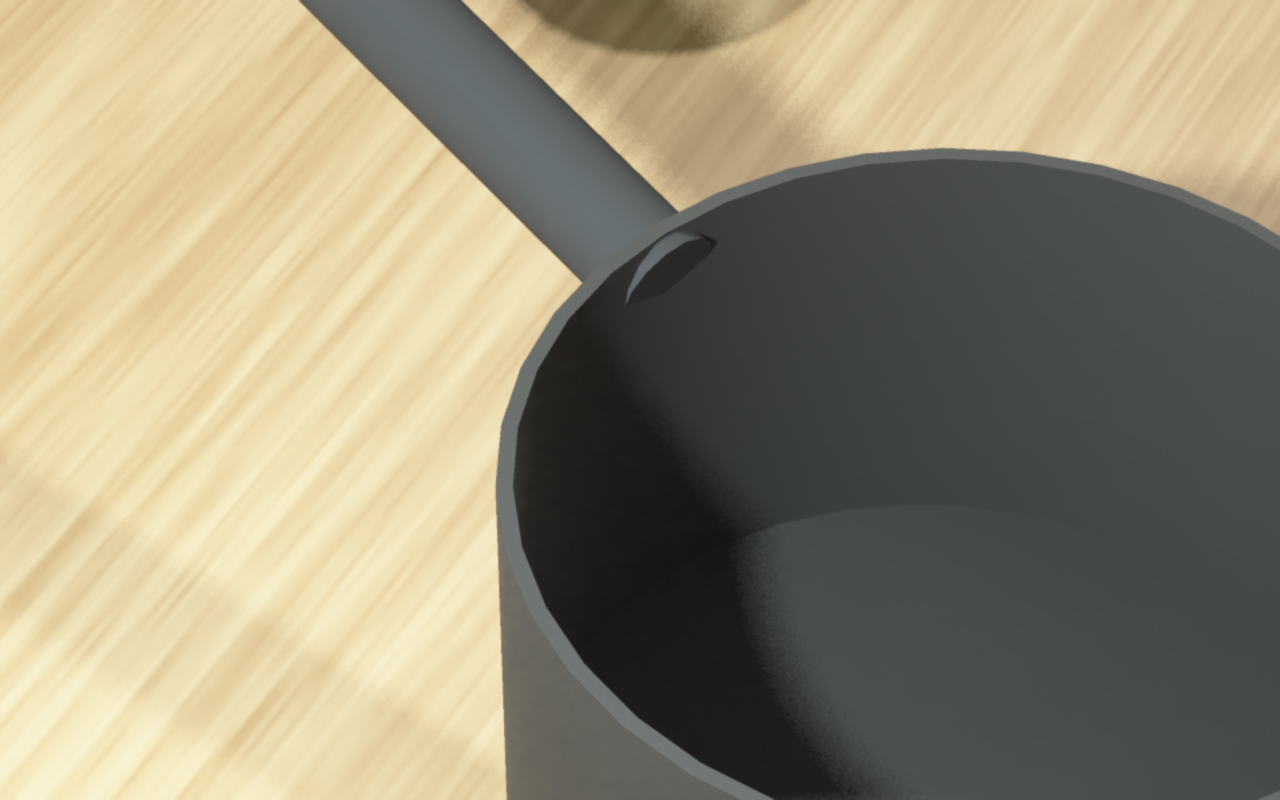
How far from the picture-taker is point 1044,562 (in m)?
0.927

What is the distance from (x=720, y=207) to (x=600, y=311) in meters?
0.031

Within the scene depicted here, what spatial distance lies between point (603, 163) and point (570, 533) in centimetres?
7.0

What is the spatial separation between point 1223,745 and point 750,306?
0.123m

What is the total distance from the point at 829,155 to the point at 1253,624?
15.8 cm

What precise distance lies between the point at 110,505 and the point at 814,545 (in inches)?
5.52

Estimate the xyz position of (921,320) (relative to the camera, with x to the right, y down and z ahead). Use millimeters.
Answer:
(54, -15, 902)

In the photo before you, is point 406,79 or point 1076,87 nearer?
point 406,79

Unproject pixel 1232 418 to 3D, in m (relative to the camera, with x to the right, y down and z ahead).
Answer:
(0.112, 0.004, 0.892)

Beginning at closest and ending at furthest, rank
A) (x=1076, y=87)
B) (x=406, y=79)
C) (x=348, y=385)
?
(x=406, y=79) < (x=348, y=385) < (x=1076, y=87)

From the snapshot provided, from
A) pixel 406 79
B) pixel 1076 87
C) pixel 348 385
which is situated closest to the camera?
pixel 406 79

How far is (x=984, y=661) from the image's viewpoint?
0.908 metres

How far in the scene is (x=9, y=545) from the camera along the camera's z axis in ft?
3.047

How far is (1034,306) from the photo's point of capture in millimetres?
897

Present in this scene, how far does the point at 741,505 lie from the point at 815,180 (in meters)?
0.081

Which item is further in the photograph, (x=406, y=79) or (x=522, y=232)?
(x=522, y=232)

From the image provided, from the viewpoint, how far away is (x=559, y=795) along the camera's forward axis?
813 mm

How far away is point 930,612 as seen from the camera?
91.7 cm

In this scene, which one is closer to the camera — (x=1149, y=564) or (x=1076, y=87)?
(x=1149, y=564)

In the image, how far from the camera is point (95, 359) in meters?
0.965

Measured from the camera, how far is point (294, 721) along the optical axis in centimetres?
89.9

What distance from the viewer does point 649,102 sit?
3.361 feet

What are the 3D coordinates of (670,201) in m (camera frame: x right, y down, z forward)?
(0.006, -0.042, 1.003)
